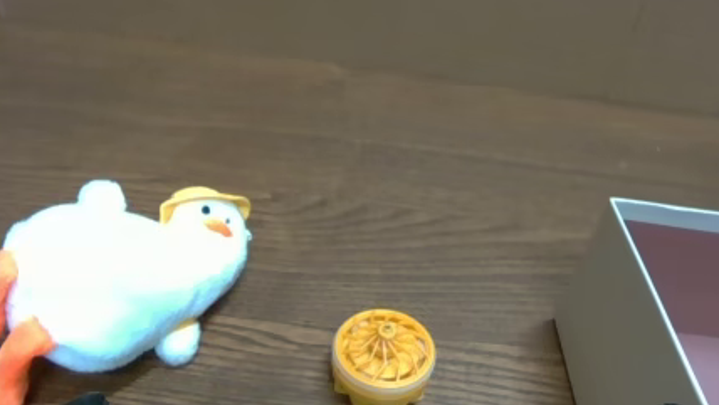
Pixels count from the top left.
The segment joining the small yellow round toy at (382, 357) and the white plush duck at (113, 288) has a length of 12.7cm.
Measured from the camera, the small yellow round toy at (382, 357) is 26.6cm away.
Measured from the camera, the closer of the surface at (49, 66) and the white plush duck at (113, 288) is the white plush duck at (113, 288).
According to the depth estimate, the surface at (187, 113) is 48.8cm from the camera.
